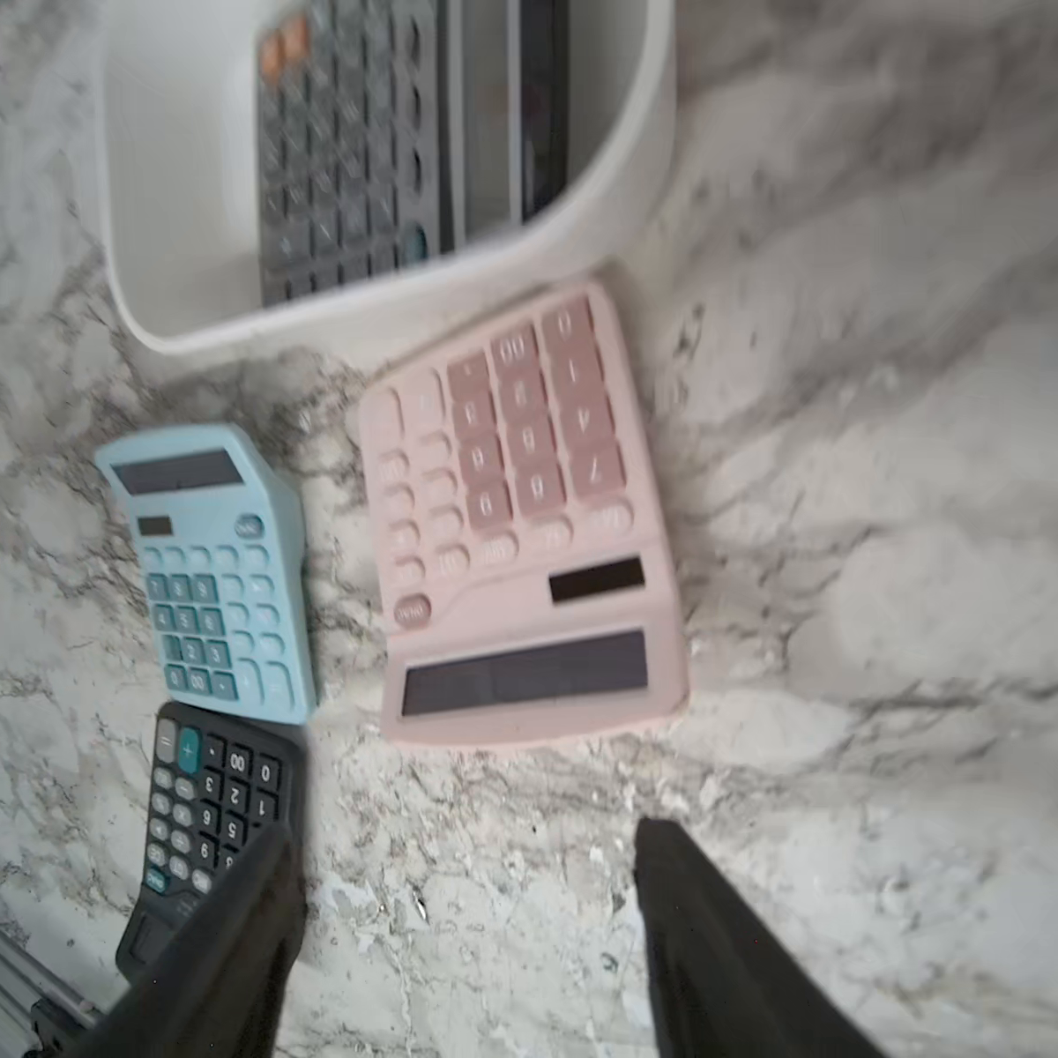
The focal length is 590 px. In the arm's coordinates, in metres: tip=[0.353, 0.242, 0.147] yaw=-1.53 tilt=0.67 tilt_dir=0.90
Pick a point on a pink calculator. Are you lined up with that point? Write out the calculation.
Pink calculator: at (532, 614)
Where the gripper would land, going straight down: (625, 690)
Offset right in the picture ~ -0.036 m
Offset up in the picture ~ 0.015 m
Picture right, in the arm's axes = (cos(yaw), sin(yaw)) = (cos(-1.53), sin(-1.53)) = (0.041, -0.999)
Picture up, in the arm's axes = (-sin(yaw), cos(yaw)) = (0.999, 0.041)
Move = offset right * picture right + offset up * picture up = -0.036 * (0.041, -0.999) + 0.015 * (0.999, 0.041) = (0.014, 0.037) m
Target = tip + move = (0.353, 0.242) + (0.014, 0.037) = (0.367, 0.279) m
Distance to move = sqrt(0.014**2 + 0.037**2) = 0.040 m
Lined up (within 0.02 m)? 0.040 >= 0.02, so no
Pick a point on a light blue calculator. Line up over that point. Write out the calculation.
Light blue calculator: at (214, 512)
Where the gripper would land, going straight down: (625, 690)
Offset right in the picture ~ -0.207 m
Offset up in the picture ~ 0.045 m
Picture right, in the arm's axes = (cos(yaw), sin(yaw)) = (cos(-1.53), sin(-1.53)) = (0.041, -0.999)
Picture up, in the arm's axes = (-sin(yaw), cos(yaw)) = (0.999, 0.041)
Move = offset right * picture right + offset up * picture up = -0.207 * (0.041, -0.999) + 0.045 * (0.999, 0.041) = (0.036, 0.209) m
Target = tip + move = (0.353, 0.242) + (0.036, 0.209) = (0.389, 0.451) m
Distance to move = sqrt(0.036**2 + 0.209**2) = 0.212 m
Lined up before the move (within 0.02 m)? 0.212 >= 0.02, so no
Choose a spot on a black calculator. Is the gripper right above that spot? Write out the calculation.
Black calculator: at (227, 769)
Where the gripper would land, going straight down: (625, 690)
Offset right in the picture ~ -0.222 m
Offset up in the picture ~ -0.086 m
Picture right, in the arm's axes = (cos(yaw), sin(yaw)) = (cos(-1.53), sin(-1.53)) = (0.041, -0.999)
Picture up, in the arm's axes = (-sin(yaw), cos(yaw)) = (0.999, 0.041)
Move = offset right * picture right + offset up * picture up = -0.222 * (0.041, -0.999) + (-0.086) * (0.999, 0.041) = (-0.095, 0.218) m
Target = tip + move = (0.353, 0.242) + (-0.095, 0.218) = (0.258, 0.460) m
Distance to move = sqrt((-0.095)**2 + 0.218**2) = 0.238 m
Lined up (within 0.02 m)? 0.238 >= 0.02, so no
